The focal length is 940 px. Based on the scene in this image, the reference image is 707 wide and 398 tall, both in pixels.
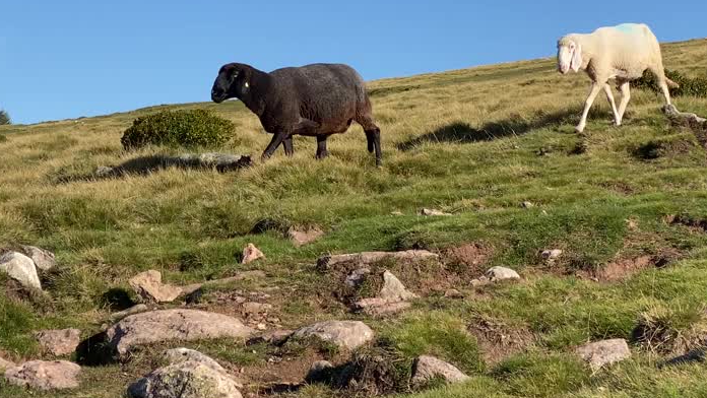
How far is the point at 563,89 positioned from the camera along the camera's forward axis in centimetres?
3710

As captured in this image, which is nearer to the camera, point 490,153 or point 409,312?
point 409,312

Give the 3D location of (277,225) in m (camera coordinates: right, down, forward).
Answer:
(-1.21, 0.43, 15.02)

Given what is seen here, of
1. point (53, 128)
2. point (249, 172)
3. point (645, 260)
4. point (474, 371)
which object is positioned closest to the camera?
point (474, 371)

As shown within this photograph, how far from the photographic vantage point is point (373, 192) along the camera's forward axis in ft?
59.3

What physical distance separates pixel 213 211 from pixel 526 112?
521 inches

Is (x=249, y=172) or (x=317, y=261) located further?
(x=249, y=172)

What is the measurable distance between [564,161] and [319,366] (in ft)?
38.7

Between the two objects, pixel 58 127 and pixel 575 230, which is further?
pixel 58 127

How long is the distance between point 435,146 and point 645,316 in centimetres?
1286

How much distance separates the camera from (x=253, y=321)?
35.1 ft

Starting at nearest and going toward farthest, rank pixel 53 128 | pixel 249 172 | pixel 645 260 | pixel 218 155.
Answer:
pixel 645 260 < pixel 249 172 < pixel 218 155 < pixel 53 128

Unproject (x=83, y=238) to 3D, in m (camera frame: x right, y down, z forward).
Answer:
(-4.36, 0.63, 15.04)

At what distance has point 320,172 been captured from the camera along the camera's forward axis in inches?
734

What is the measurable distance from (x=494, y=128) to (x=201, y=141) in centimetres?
810

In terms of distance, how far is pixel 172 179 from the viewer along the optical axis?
1908 cm

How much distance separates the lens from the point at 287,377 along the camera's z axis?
8853 mm

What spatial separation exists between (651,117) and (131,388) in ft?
58.2

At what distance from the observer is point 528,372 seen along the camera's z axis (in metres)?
7.75

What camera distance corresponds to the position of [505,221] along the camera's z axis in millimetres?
13623

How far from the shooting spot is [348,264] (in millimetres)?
12357

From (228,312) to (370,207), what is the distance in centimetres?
578

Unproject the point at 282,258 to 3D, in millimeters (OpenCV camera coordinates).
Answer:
(-998, 832, 13273)
